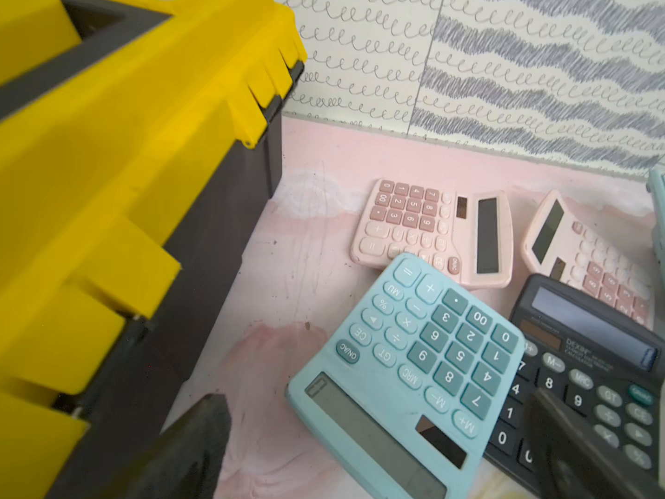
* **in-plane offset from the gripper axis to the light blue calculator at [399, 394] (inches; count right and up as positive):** 0.6, -3.7
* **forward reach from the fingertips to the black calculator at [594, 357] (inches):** 4.8
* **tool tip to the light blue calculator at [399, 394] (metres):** 0.122
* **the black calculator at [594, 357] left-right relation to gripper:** right
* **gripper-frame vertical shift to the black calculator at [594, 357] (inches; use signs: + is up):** -4.3
